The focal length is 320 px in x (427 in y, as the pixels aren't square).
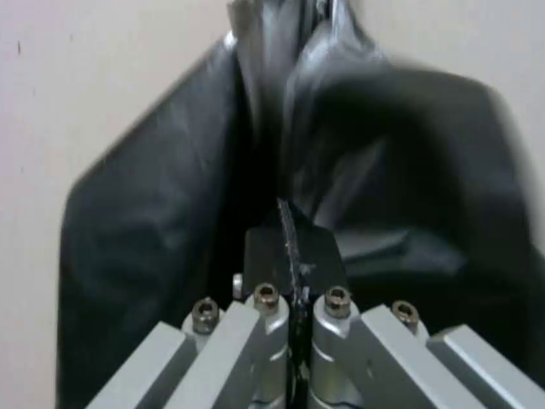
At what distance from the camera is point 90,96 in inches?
9.22

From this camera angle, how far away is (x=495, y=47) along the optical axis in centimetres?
17.1

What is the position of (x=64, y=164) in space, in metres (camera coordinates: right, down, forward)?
(-0.167, -0.024, 0.246)

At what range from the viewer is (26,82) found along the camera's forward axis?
24.5 cm

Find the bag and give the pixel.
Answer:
(165, 181)

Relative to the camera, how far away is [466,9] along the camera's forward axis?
0.566 ft

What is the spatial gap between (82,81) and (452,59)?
25.3cm

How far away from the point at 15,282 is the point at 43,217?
0.198ft

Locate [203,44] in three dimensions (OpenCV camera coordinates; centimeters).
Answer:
(-4.7, -8.1, 21.0)

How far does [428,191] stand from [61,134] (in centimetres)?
26.3

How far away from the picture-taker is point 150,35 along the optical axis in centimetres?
21.8

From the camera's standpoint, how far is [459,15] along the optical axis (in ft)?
0.570

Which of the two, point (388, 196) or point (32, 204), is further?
point (32, 204)

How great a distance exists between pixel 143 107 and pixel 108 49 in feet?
0.141

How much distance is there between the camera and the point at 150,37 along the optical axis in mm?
219

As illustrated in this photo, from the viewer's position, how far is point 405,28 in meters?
0.180

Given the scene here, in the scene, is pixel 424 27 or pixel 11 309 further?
pixel 11 309
